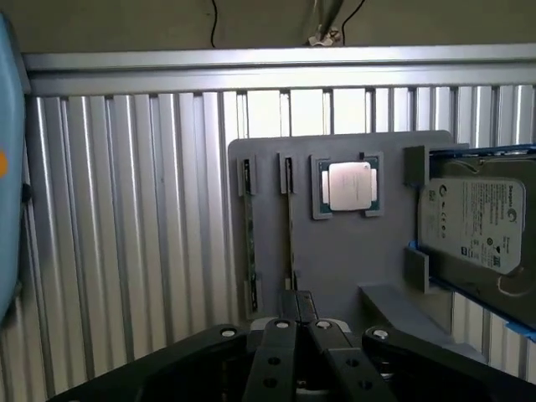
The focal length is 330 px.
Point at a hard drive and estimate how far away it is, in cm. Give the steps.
Pixel: (477, 201)
Endpoints: (476, 149), (476, 301)
Apparent span = 301 - 149 = 152 px
Real span ≈ 10.6 cm
Distance from the camera = focal length × real span / apparent span = 330 × 10.6 / 152 = 23.0 cm
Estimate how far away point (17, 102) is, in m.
0.257
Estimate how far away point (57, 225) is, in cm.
30.8
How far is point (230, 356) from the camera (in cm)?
9.9
